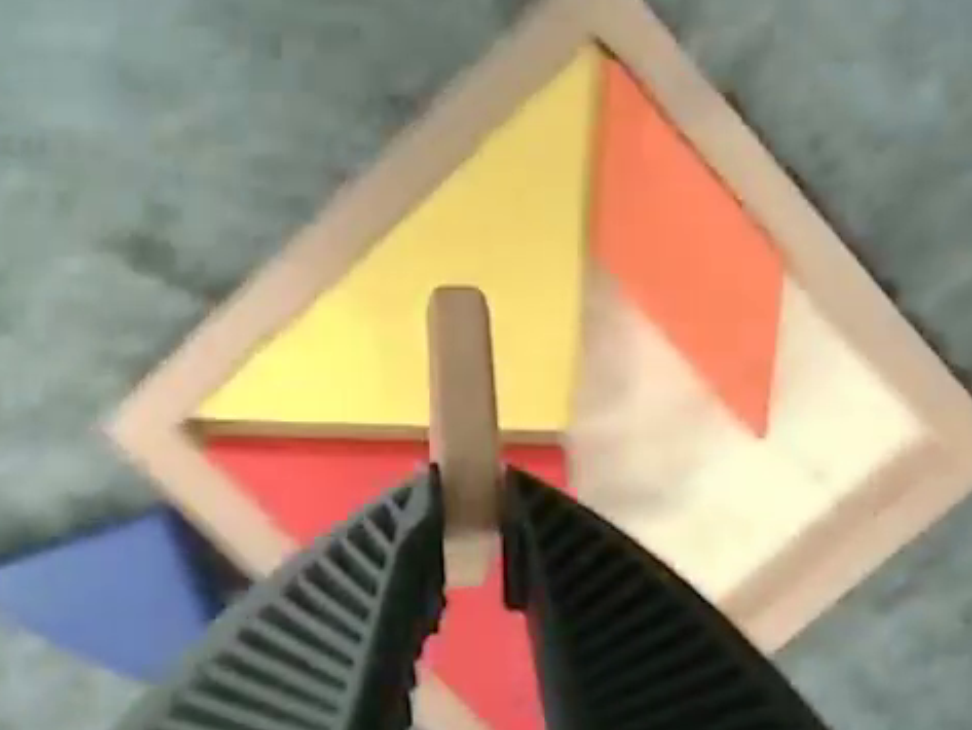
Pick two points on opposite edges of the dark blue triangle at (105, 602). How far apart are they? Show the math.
True size ≈ 2.8 cm
Opposite edges: (83, 532), (129, 677)
Size in pixels = √((129 - 83)² + (677 - 532)²) = 152 px
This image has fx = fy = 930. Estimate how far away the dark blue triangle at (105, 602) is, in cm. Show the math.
Depth = focal length × true size / size in pixels = 930 × 2.8 / 152 = 17.1 cm
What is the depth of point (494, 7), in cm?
15.8
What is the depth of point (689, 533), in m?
0.180
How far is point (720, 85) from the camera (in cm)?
16.4
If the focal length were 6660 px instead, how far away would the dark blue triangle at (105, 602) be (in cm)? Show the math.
Depth = focal length × true size / size in pixels = 6660 × 2.8 / 152 = 122.7 cm
